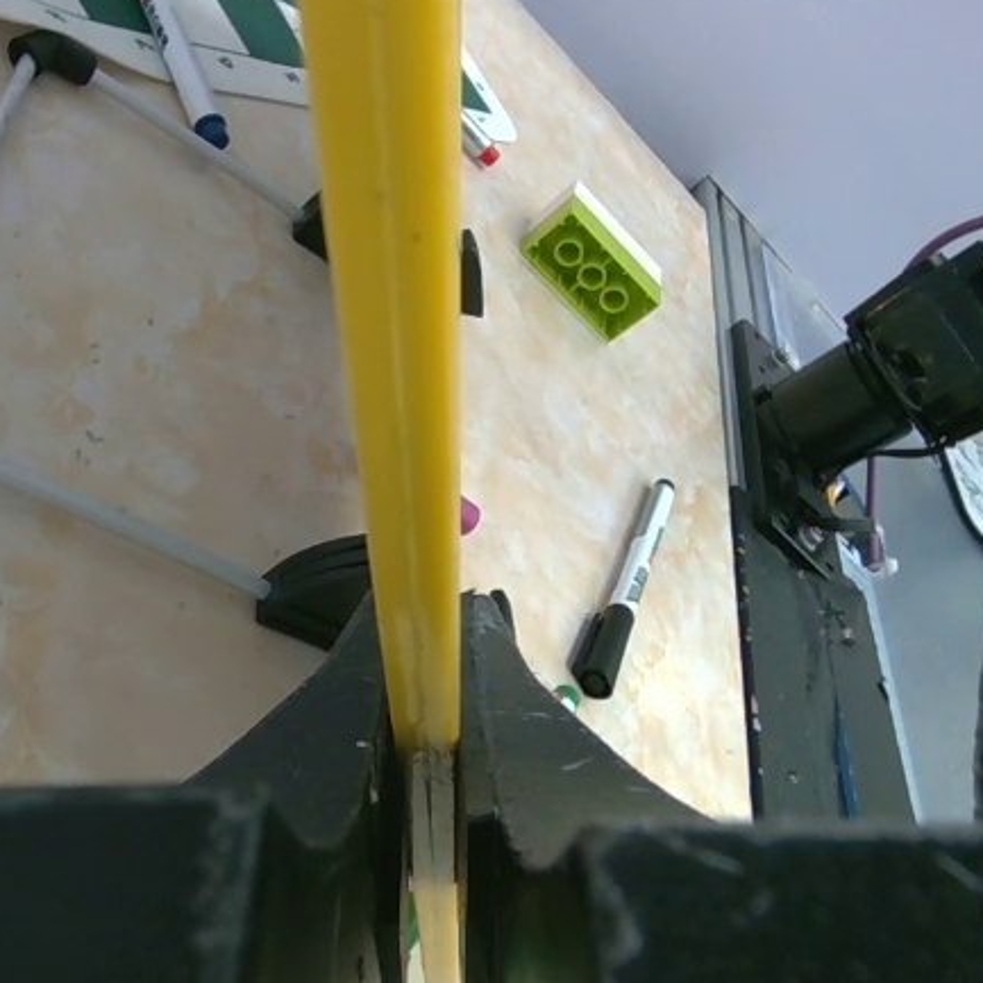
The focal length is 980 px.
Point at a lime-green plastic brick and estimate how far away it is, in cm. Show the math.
Location: (584, 253)
Endpoints: (546, 213), (642, 316)
Apparent span = √((642 − 546)² + (316 − 213)²) = 141 px
Actual span ≈ 6.8 cm
Depth = focal length × actual span / apparent span = 980 × 6.8 / 141 = 47.3 cm
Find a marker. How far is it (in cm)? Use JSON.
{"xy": [175, 51], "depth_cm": 32.4}
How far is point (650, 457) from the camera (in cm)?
45.1
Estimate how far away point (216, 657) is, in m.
0.227
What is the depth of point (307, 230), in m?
0.334
